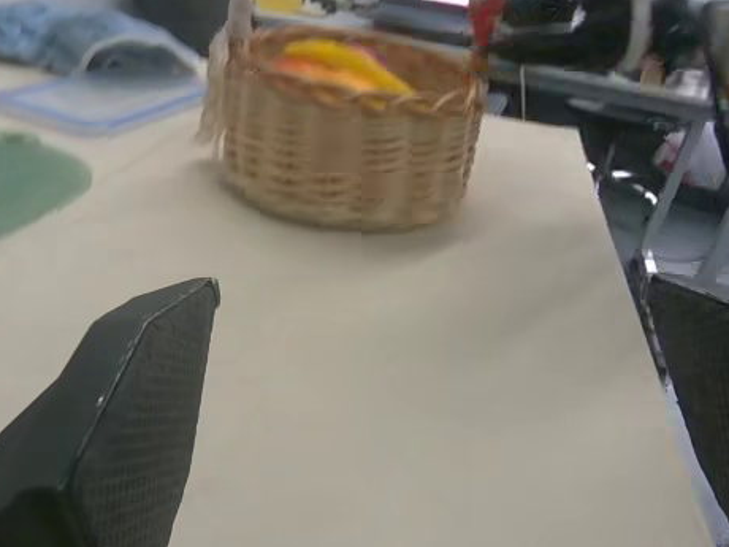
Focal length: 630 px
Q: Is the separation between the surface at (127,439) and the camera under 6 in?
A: yes
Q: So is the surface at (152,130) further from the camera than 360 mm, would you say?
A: yes
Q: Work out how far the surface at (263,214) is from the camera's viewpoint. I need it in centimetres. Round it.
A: 46 cm
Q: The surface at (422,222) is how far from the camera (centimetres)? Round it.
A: 46 cm
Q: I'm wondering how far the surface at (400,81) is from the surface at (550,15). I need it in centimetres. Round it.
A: 14 cm
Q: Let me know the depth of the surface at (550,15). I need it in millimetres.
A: 460 mm
